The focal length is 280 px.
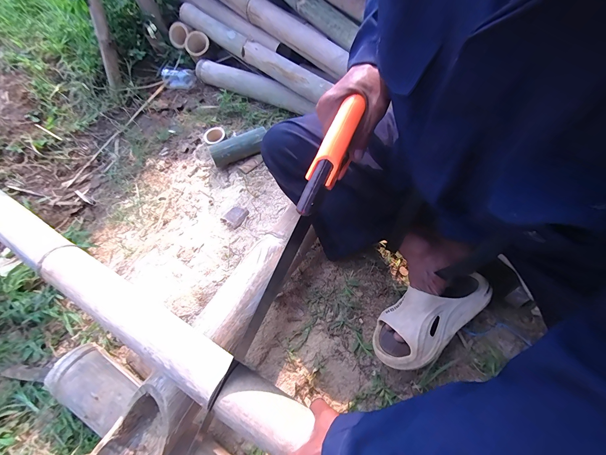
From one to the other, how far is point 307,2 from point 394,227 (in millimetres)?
716

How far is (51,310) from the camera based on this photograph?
0.607m

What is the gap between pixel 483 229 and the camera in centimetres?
30.9

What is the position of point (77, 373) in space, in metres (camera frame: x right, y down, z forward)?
(-0.375, 0.242, 0.469)

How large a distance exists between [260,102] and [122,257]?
0.597m

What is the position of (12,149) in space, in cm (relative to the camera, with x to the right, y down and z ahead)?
(-84.2, -22.8, 81.8)

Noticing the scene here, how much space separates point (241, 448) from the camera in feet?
1.558

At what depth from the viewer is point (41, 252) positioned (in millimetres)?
436

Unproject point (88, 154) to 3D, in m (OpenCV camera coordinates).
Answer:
(-0.639, -0.217, 0.838)

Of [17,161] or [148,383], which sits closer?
[148,383]

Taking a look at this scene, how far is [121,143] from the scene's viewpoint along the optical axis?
0.854 meters

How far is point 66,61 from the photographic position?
898mm

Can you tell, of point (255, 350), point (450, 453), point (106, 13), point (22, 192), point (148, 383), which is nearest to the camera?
point (450, 453)

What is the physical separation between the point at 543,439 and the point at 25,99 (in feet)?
4.390

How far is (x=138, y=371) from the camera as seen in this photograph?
54.4cm

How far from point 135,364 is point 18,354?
264mm

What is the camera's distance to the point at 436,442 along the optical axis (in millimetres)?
229

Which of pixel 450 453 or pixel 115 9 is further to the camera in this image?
pixel 115 9

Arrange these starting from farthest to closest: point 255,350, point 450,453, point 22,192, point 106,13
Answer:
point 106,13, point 22,192, point 255,350, point 450,453

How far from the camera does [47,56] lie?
2.943ft

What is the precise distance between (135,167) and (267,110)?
428mm

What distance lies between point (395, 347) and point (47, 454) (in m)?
0.622
